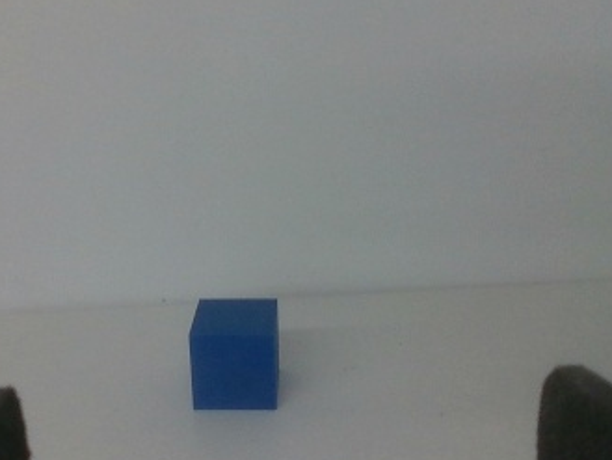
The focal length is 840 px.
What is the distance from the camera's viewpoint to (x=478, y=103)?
2.069ft

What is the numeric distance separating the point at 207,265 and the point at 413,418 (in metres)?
0.222

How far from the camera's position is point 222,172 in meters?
0.631

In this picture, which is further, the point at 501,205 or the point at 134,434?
the point at 501,205

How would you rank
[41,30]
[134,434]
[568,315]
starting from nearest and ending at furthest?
[134,434], [41,30], [568,315]

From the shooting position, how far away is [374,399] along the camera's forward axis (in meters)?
0.528

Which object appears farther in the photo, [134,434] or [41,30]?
[41,30]

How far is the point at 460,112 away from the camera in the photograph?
63.2 cm

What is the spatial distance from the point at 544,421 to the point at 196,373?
40.2cm

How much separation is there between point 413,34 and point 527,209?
0.541ft

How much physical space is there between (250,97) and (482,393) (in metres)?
0.262

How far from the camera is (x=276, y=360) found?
50.1 centimetres

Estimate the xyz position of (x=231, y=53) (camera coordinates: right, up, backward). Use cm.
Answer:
(-5.3, 12.7, -60.1)

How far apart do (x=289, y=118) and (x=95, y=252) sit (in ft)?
0.597

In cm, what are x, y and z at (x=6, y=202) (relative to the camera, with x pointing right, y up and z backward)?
(-22.5, 2.1, -62.4)

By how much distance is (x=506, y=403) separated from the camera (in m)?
0.521

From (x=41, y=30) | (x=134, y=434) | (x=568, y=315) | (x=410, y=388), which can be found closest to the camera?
(x=134, y=434)

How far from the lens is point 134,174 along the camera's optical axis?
62.6 centimetres

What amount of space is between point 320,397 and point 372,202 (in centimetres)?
18.0

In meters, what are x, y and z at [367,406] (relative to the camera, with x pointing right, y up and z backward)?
(0.037, -0.108, -0.519)

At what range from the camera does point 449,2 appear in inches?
23.76

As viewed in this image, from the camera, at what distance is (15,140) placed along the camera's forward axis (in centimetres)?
60.9
